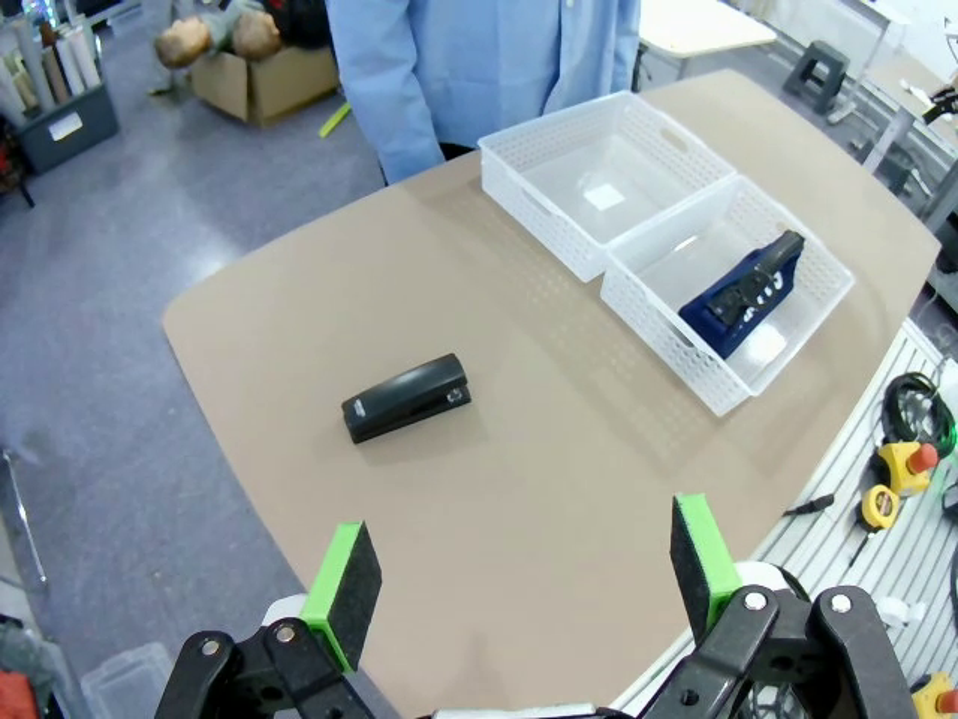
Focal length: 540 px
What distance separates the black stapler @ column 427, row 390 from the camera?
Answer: about 0.478 m
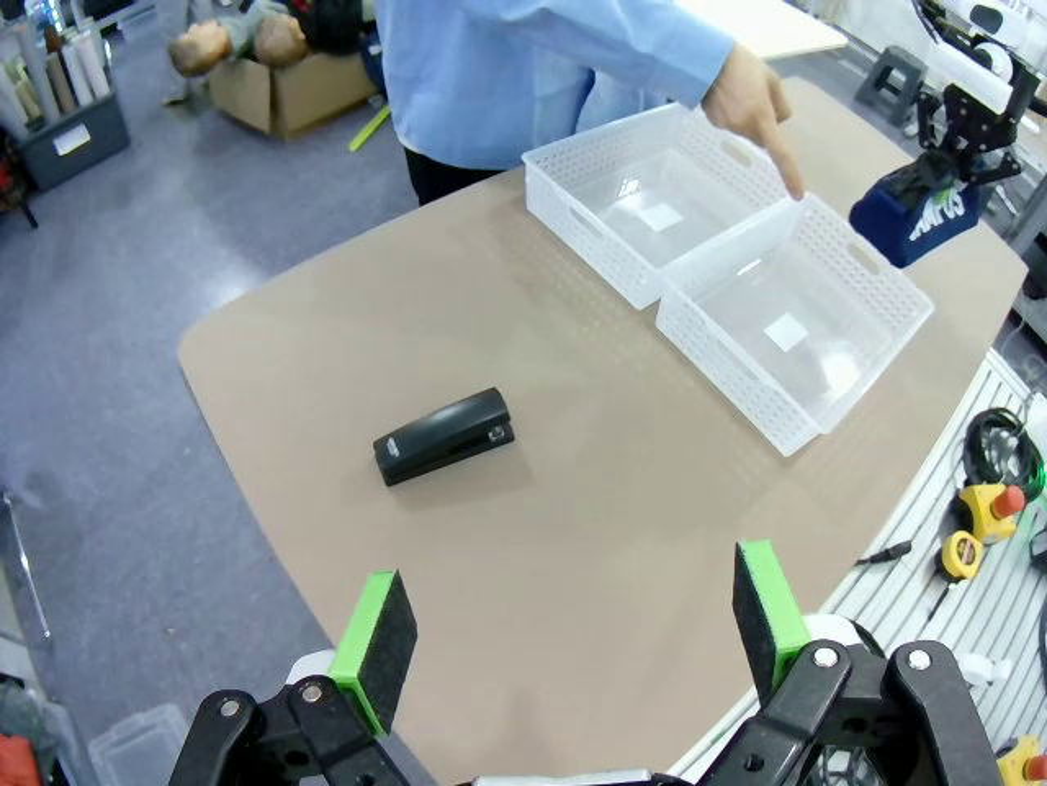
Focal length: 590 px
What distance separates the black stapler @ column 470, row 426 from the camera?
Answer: about 0.479 m
